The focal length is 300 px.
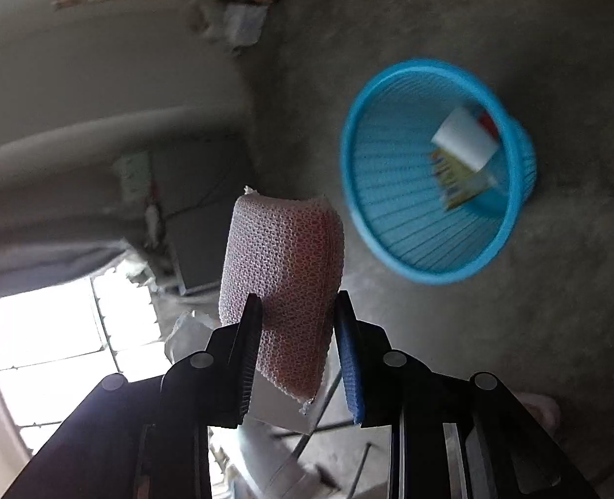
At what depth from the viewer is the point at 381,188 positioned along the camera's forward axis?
41.1 centimetres

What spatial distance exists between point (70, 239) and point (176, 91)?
2.322 feet

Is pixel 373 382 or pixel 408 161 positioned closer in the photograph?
pixel 373 382

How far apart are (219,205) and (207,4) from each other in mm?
819

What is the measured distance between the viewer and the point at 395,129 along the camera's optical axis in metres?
0.38

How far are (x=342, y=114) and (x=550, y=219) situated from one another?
501 mm

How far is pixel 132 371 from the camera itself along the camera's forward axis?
2013mm

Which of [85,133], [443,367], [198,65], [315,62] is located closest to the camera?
[443,367]

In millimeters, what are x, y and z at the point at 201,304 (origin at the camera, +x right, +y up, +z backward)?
(-431, -231, -1181)

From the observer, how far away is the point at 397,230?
0.39 meters

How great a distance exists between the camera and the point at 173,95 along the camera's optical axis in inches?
37.97

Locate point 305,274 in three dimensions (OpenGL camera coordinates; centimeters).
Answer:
(0.0, -0.9, -11.3)

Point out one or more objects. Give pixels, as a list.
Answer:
- pink mesh sponge (281,280)

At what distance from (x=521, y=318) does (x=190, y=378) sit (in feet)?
1.66

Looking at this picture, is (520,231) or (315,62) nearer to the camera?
(520,231)

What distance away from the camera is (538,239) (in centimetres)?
34.8

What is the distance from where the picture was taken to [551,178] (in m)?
0.31

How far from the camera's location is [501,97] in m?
0.33
